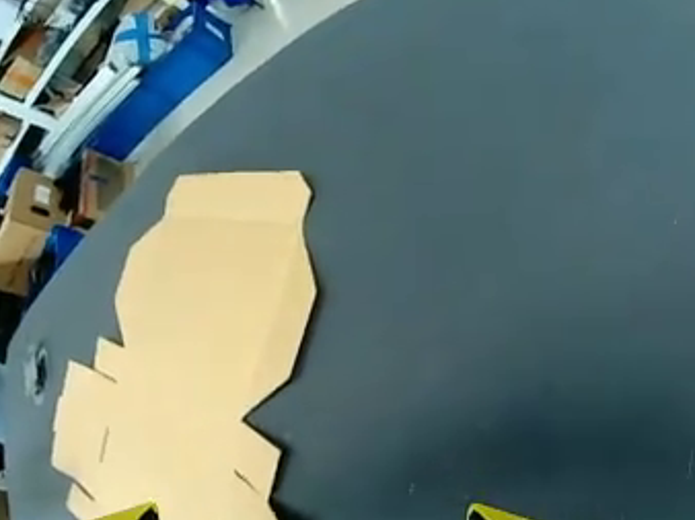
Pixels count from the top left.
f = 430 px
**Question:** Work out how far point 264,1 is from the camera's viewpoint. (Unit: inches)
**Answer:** 82.2 in.

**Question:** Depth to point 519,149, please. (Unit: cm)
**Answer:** 23.9 cm.

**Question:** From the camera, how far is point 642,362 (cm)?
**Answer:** 16.8 cm.

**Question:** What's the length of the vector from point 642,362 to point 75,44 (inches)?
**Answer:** 122.9 in.

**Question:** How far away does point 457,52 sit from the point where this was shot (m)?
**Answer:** 0.288 m.

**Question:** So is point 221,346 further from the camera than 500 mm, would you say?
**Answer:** No.

